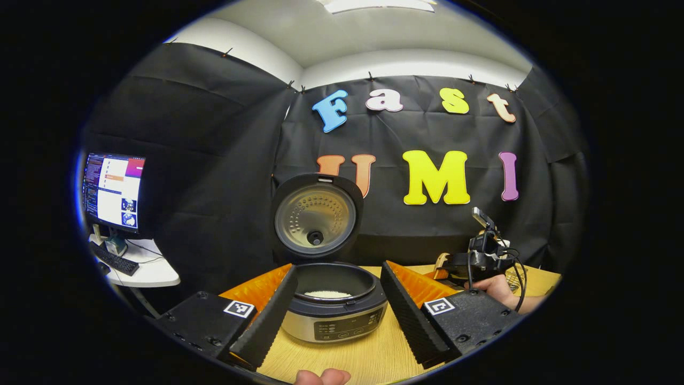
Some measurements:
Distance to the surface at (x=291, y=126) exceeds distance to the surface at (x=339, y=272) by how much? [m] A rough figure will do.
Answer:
It's 0.64 m farther away.
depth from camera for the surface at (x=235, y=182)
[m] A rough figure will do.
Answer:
I'd say 0.78 m.
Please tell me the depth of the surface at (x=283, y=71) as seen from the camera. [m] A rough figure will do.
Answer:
Depth: 1.34 m.
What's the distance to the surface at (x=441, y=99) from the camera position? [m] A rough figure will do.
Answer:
I'd estimate 0.73 m.
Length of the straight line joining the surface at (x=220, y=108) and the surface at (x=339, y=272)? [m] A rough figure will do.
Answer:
Looks like 1.03 m.
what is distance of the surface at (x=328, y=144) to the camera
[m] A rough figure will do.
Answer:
Estimated at 0.96 m.
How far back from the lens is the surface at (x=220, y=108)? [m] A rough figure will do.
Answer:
0.64 m from the camera.
